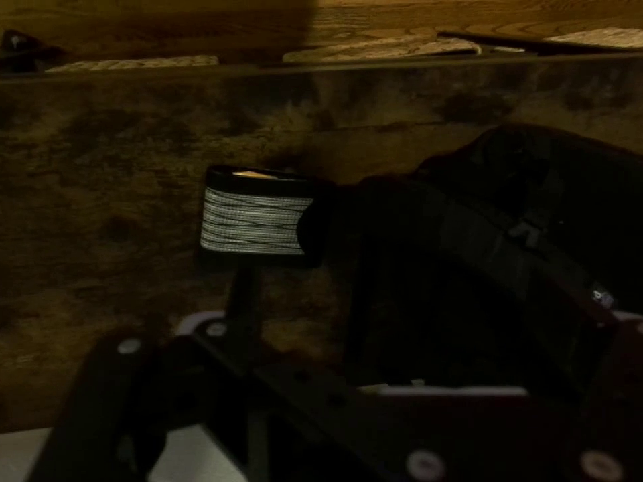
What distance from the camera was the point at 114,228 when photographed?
1.454 ft

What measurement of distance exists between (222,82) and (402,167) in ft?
0.61

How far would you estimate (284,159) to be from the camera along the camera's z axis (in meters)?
0.46

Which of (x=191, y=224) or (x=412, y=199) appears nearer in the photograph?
(x=412, y=199)

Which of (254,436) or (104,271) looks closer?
(254,436)

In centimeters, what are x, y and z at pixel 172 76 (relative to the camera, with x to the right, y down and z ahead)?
(-12.5, -13.8, 40.7)

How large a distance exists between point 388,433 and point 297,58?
1079 millimetres

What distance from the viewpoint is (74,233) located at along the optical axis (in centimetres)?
43.9

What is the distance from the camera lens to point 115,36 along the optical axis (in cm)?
106.5

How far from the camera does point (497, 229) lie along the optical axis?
1.176 ft

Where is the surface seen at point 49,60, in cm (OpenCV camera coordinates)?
(-56.3, -37.4, 99.9)

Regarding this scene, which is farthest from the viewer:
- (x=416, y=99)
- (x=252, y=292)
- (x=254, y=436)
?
(x=416, y=99)

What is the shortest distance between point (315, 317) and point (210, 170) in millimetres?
191

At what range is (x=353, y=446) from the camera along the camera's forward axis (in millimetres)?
73

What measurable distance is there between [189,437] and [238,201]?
0.27 m

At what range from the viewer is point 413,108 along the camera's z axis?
0.46m

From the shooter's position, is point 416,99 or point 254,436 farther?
point 416,99

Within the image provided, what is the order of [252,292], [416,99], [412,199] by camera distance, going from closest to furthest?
[252,292]
[412,199]
[416,99]

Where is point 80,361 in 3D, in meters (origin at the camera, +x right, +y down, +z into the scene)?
(-0.244, 0.122, 0.489)

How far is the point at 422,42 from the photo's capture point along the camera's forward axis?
1.02 metres

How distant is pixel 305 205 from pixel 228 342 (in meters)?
0.35

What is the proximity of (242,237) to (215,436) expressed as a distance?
35.5 centimetres

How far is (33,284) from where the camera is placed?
0.45 metres
